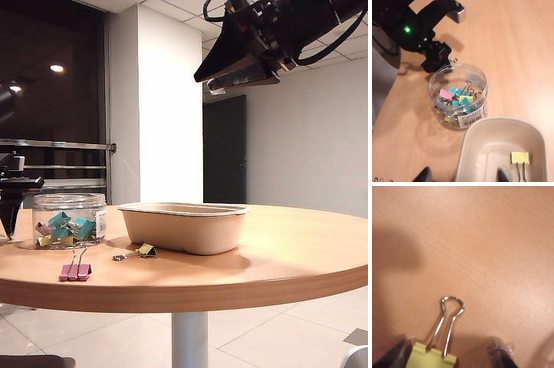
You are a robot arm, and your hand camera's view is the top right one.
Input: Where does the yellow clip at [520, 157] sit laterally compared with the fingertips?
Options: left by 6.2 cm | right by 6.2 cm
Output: right by 6.2 cm
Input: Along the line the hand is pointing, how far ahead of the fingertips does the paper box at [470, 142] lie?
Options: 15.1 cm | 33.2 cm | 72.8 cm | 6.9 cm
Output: 15.1 cm
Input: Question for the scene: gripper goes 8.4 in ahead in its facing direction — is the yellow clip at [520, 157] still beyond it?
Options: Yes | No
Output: No
